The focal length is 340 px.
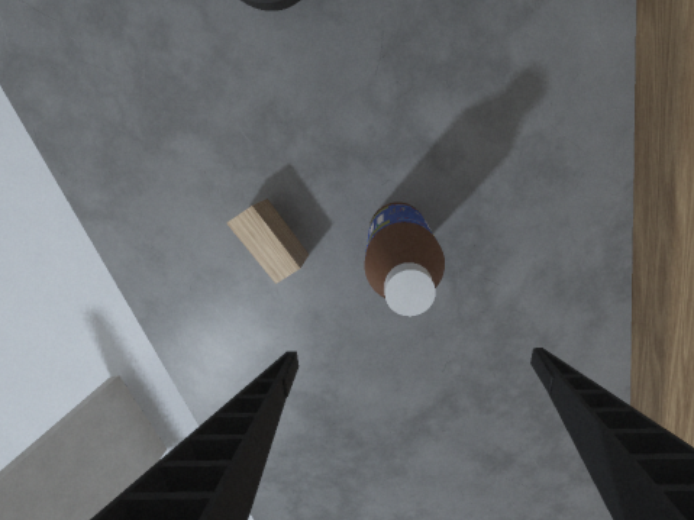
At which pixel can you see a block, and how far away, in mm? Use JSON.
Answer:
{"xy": [270, 239], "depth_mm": 319}

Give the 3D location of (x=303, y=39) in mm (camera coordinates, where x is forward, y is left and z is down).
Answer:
(305, 33, -186)

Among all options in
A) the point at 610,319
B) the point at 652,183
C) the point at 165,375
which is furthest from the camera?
the point at 165,375

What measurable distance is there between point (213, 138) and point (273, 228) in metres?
0.101

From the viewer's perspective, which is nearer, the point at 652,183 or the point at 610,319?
the point at 610,319

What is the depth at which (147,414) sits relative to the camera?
158.4 centimetres

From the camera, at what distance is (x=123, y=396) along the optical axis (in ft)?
4.963

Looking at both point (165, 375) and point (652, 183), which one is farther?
point (165, 375)

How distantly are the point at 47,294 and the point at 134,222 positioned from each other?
4.569 feet

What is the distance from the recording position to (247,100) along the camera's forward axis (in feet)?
1.068

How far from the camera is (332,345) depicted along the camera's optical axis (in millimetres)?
398

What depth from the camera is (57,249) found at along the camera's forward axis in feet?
4.482

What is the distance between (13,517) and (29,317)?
69.4 cm

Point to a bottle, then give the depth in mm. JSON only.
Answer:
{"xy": [403, 252], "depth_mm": 216}

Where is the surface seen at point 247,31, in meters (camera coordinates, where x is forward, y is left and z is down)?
(0.309, 0.080, -0.191)

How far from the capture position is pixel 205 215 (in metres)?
0.364

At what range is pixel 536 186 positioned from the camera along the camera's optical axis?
12.53 inches

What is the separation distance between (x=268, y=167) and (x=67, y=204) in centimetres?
129.6

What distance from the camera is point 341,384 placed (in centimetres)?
41.4
